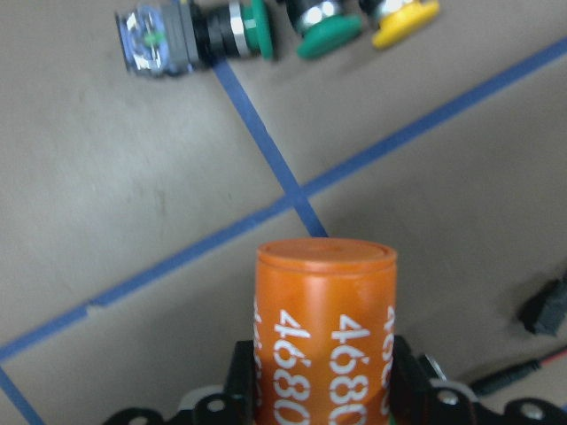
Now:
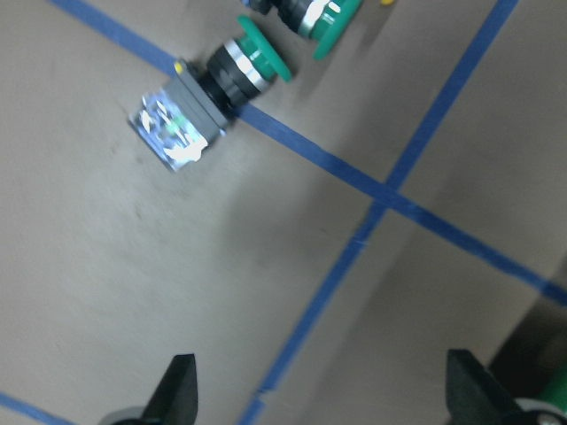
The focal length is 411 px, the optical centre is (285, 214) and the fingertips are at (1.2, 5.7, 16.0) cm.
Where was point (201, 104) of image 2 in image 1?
[184, 34]
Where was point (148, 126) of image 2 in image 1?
[130, 27]
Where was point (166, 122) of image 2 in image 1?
[147, 32]
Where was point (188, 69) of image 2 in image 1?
[190, 4]
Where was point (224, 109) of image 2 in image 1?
[201, 49]
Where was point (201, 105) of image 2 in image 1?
[184, 35]
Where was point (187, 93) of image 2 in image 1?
[178, 20]
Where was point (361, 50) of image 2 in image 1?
[339, 73]
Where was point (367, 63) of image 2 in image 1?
[340, 87]
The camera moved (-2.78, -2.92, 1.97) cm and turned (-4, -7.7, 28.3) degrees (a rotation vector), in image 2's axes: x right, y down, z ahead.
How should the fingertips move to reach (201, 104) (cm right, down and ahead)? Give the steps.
Same point in image 1: (184, 34)
Lens distortion: small
Without the rotation = (184, 34) rotated by (4, 7.7, -28.3) degrees = (158, 64)
Disparity in x = 158 - 201 = -43 px
Pixels from centre = 158 - 285 = -127 px
Depth = (focal length · move right - pixels from centre · move ahead) / disparity = (411 · (-2.78) - (-127) · 1.97) / (-43) = (-1142.58 - (-250.19)) / (-43) = -892.39 / (-43) = 20.8 cm
Right of the camera = (x - centre x) · depth / focal length = (201 - 285) · 20.8 / 411 = -4.3 cm
Down from the camera = (y - centre y) · depth / focal length = (104 - 214) · 20.8 / 411 = -5.6 cm
From the fingertips = (right, down, depth) - fingertips = (-4.3, -5.6, 20.8) - (1.2, 5.7, 16.0) = (-5.5, -11.3, 4.8) cm
Between the fingers? no
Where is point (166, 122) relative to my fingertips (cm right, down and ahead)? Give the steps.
Same point in image 1: (147, 32)
Lens distortion: small
Without the rotation = (147, 32) rotated by (4, 7.7, -28.3) degrees = (127, 81)
Disparity in y = 81 - 122 = -41 px
Pixels from centre = 81 - 214 = -133 px
Depth = (focal length · move down - pixels from centre · move ahead) / disparity = (411 · (-2.92) - (-133) · 1.97) / (-41) = (-1200.12 - (-262.01)) / (-41) = -938.11 / (-41) = 22.9 cm
Right of the camera = (x - centre x) · depth / focal length = (166 - 285) · 22.9 / 411 = -6.6 cm
Down from the camera = (y - centre y) · depth / focal length = (122 - 214) · 22.9 / 411 = -5.1 cm
From the fingertips = (right, down, depth) - fingertips = (-6.6, -5.1, 22.9) - (1.2, 5.7, 16.0) = (-7.8, -10.8, 6.9) cm
Between the fingers? no
